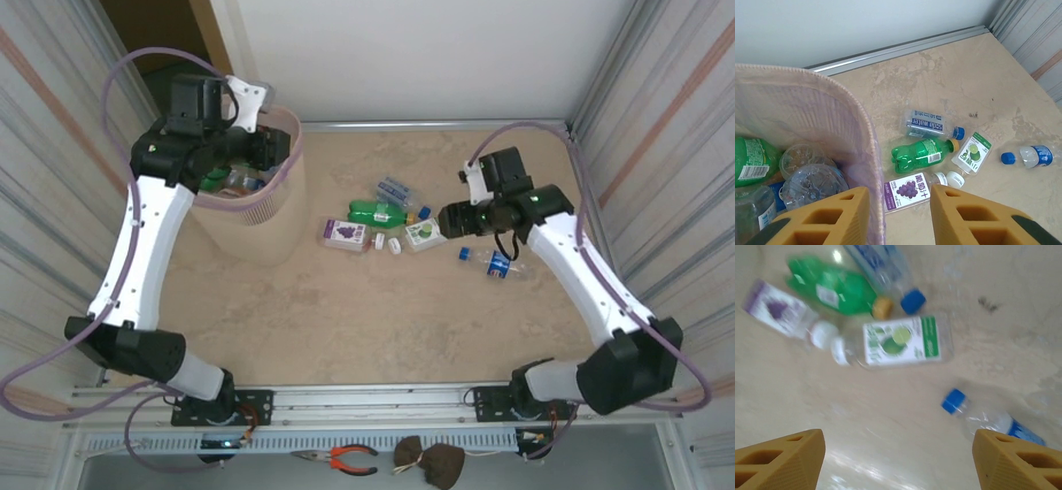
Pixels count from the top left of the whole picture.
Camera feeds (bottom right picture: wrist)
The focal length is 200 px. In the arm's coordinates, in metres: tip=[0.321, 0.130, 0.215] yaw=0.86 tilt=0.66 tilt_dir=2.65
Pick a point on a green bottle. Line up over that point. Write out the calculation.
Green bottle: pixel (837, 291)
Spot straight below the gripper: (922, 413)
Offset right in the image ≈ -0.101 m
Offset up in the image ≈ 0.157 m
Image right, in the arm's axes = (cos(yaw), sin(yaw)) = (cos(0.86), sin(0.86)) = (0.652, 0.758)
Image up, in the arm's axes = (-sin(yaw), cos(yaw)) = (-0.758, 0.652)
Move = offset right · image right + offset up · image up = -0.101 · (0.652, 0.758) + 0.157 · (-0.758, 0.652) = (-0.185, 0.026) m
Goal = tip + move = (0.321, 0.130) + (-0.185, 0.026) = (0.136, 0.156) m
Length of the move = √((-0.185)² + 0.026²) = 0.187 m
Lined up already (within 0.02 m)? 0.187 ≥ 0.02, so no
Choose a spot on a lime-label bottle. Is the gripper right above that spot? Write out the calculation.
Lime-label bottle: pixel (898, 342)
Spot straight below the gripper: (922, 413)
Offset right in the image ≈ -0.026 m
Offset up in the image ≈ 0.091 m
Image right, in the arm's axes = (cos(yaw), sin(yaw)) = (cos(0.86), sin(0.86)) = (0.652, 0.758)
Image up, in the arm's axes = (-sin(yaw), cos(yaw)) = (-0.758, 0.652)
Move = offset right · image right + offset up · image up = -0.026 · (0.652, 0.758) + 0.091 · (-0.758, 0.652) = (-0.086, 0.040) m
Goal = tip + move = (0.321, 0.130) + (-0.086, 0.040) = (0.235, 0.170) m
Length of the move = √((-0.086)² + 0.040²) = 0.095 m
Lined up (within 0.02 m)? 0.095 ≥ 0.02, so no
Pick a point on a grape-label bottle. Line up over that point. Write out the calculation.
Grape-label bottle: pixel (778, 308)
Spot straight below the gripper: (922, 413)
Offset right in the image ≈ -0.202 m
Offset up in the image ≈ 0.150 m
Image right, in the arm's axes = (cos(yaw), sin(yaw)) = (cos(0.86), sin(0.86)) = (0.652, 0.758)
Image up, in the arm's axes = (-sin(yaw), cos(yaw)) = (-0.758, 0.652)
Move = offset right · image right + offset up · image up = -0.202 · (0.652, 0.758) + 0.150 · (-0.758, 0.652) = (-0.245, -0.055) m
Goal = tip + move = (0.321, 0.130) + (-0.245, -0.055) = (0.076, 0.075) m
Length of the move = √((-0.245)² + (-0.055)²) = 0.251 m
Lined up already (within 0.02 m)? 0.251 ≥ 0.02, so no
